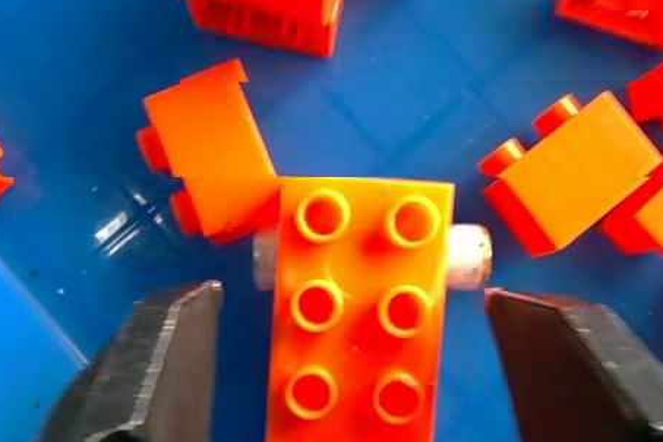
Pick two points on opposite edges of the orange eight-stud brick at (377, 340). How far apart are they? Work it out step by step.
True size ~ 3.1 cm
Edges: (272, 334), (440, 344)
Size in the image = sqrt((440 - 272)**2 + (344 - 334)**2) = 168 px
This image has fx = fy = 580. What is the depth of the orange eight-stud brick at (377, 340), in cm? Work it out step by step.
Depth = focal length * true size / size in the image = 580 * 3.1 / 168 = 10.7 cm
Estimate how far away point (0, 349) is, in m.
0.121
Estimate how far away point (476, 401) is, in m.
0.133
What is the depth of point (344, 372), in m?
0.106
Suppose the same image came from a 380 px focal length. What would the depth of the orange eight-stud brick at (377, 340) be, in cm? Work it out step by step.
Depth = focal length * true size / size in the image = 380 * 3.1 / 168 = 7.0 cm
